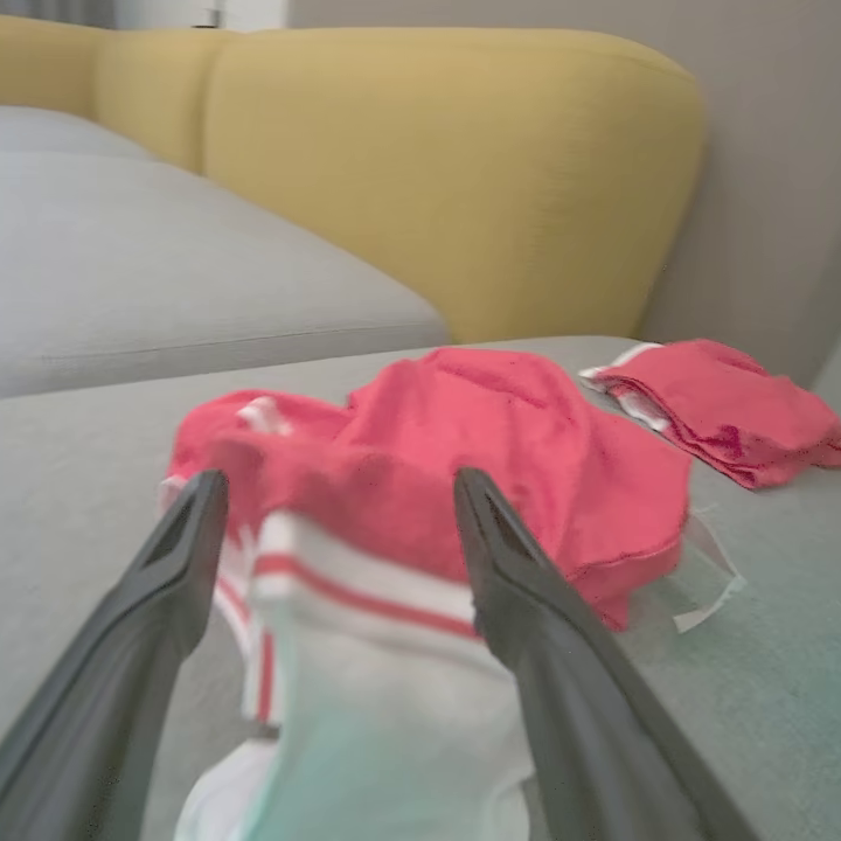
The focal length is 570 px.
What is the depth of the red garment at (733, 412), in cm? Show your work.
True size ≈ 15.6 cm
Endpoints: (637, 353), (822, 467)
Size in the image = sqrt((822 - 637)^2 + (467 - 353)^2) = 217 px
Distance = focal length * true size / size in the image = 570 * 15.6 / 217 = 41.0 cm
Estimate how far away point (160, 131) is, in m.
1.67
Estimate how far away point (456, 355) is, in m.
0.30
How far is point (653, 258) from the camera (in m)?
0.80
